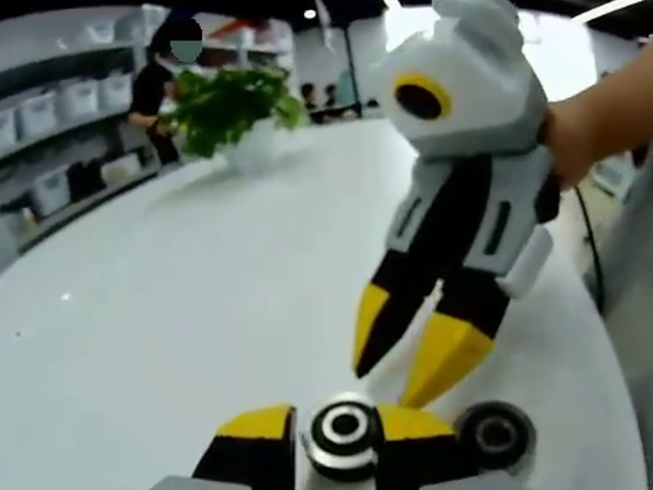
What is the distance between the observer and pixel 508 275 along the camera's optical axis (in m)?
0.103

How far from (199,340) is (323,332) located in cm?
9.4

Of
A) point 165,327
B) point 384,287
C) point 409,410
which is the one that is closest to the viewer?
point 409,410

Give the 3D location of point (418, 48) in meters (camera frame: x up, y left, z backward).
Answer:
(0.081, -0.037, -0.105)

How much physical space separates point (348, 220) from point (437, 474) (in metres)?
0.329

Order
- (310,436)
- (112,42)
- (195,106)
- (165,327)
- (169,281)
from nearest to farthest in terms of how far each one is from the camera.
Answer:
(310,436) < (165,327) < (169,281) < (195,106) < (112,42)

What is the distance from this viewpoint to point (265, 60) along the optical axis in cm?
354.8

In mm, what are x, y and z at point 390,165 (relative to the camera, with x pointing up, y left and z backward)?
(166, -131, -615)

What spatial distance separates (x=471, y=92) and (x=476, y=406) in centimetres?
13.7

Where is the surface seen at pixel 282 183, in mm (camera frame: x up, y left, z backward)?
(120, 85, -596)

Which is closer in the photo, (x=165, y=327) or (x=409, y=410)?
(x=409, y=410)

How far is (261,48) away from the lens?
317.4cm

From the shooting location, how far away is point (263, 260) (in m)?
0.312

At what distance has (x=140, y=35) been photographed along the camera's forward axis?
171.8cm

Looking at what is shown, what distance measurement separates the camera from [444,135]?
0.134m

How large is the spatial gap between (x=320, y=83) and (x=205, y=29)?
215.1 cm

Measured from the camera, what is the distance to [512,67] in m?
0.099

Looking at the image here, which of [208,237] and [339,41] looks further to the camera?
[339,41]

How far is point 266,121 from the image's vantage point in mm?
711

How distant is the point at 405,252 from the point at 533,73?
0.112m

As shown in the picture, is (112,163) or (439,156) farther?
(112,163)

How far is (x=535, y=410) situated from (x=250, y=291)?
23.5 cm

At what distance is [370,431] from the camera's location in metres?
0.114
